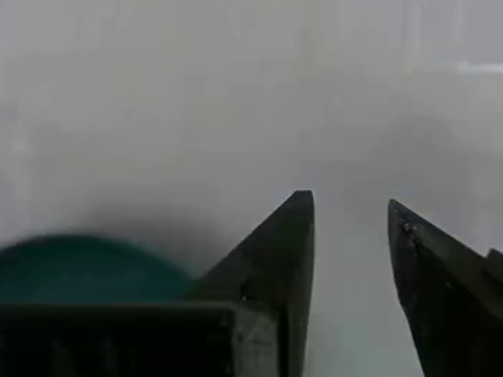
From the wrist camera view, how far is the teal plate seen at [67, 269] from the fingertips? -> 19.1 centimeters
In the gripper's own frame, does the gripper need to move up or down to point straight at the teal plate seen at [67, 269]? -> down
